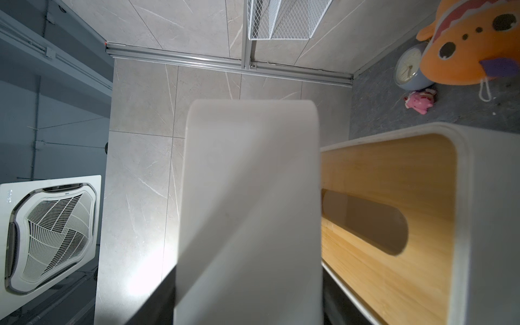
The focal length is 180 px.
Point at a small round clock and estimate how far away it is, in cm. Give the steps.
Location: (410, 79)
Edges: (408, 49), (415, 90)
Size in the image = √((415 - 408)² + (90 - 49)²) = 42 px
Real size ≈ 8.7 cm
Depth = focal length × real size / size in the image = 180 × 8.7 / 42 = 37.3 cm
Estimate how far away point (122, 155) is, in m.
0.71
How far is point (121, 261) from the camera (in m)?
0.71
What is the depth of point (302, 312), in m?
0.07
